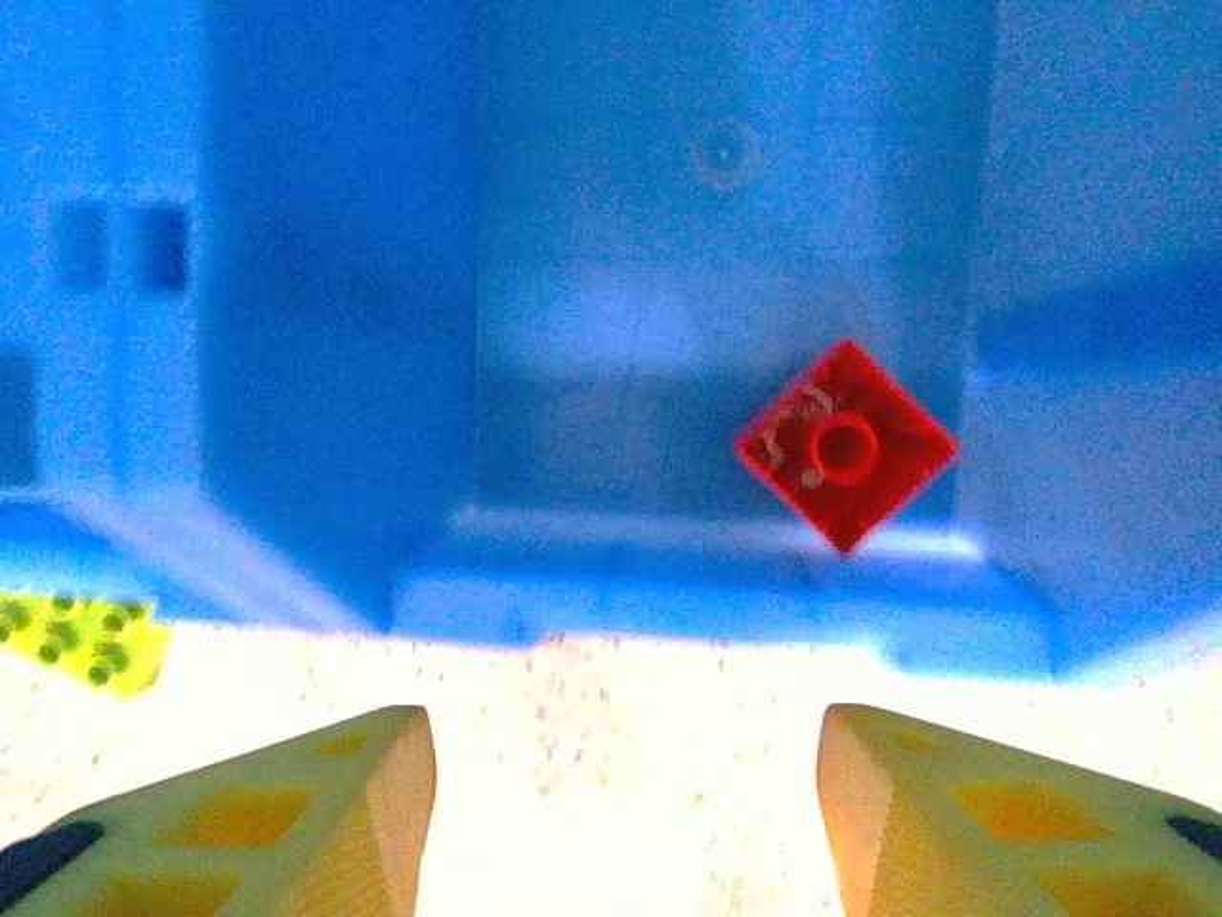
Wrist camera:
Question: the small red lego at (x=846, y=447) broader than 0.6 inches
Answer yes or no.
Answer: Yes.

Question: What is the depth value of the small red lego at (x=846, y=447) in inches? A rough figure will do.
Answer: Measured from the camera, the small red lego at (x=846, y=447) is 6 inches away.

